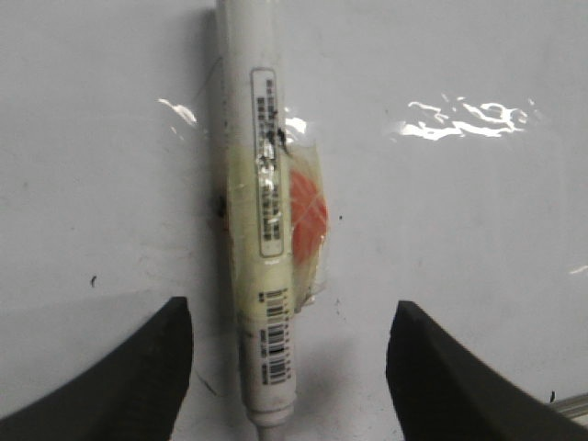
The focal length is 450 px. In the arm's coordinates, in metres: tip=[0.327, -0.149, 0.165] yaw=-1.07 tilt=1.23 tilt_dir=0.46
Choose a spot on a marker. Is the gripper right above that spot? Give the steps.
Marker: pixel (261, 220)
Where the gripper would land: (291, 334)
Offset right in the image ≈ -0.011 m
Offset up in the image ≈ 0.017 m
Image right, in the arm's axes = (cos(yaw), sin(yaw)) = (cos(-1.07), sin(-1.07)) = (0.480, -0.877)
Image up, in the arm's axes = (-sin(yaw), cos(yaw)) = (0.877, 0.480)
Move = offset right × image right + offset up × image up = -0.011 × (0.480, -0.877) + 0.017 × (0.877, 0.480) = (0.010, 0.018) m
Goal = tip + move = (0.327, -0.149) + (0.010, 0.018) = (0.337, -0.131) m
Distance to move = √(0.010² + 0.018²) = 0.021 m
Lined up (within 0.02 m)? 0.021 ≥ 0.02, so no
